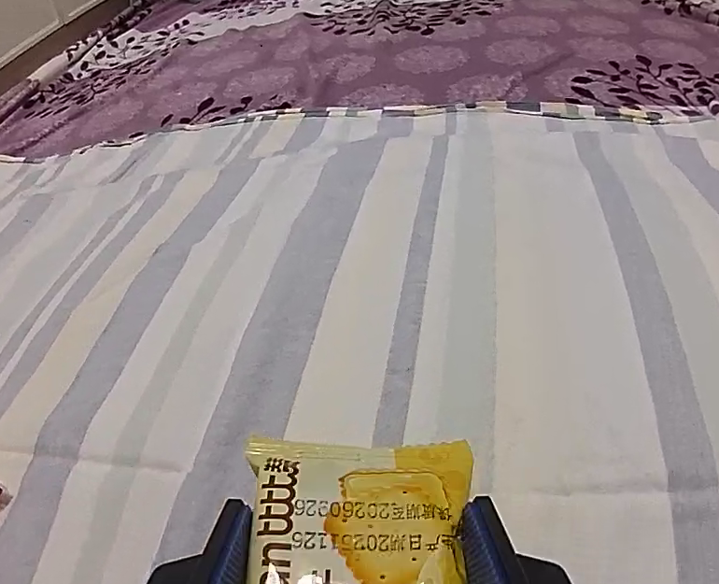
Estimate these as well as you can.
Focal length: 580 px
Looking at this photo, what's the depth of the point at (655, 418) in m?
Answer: 0.175 m
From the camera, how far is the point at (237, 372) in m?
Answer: 0.229 m
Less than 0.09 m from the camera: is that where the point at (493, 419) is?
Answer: nope
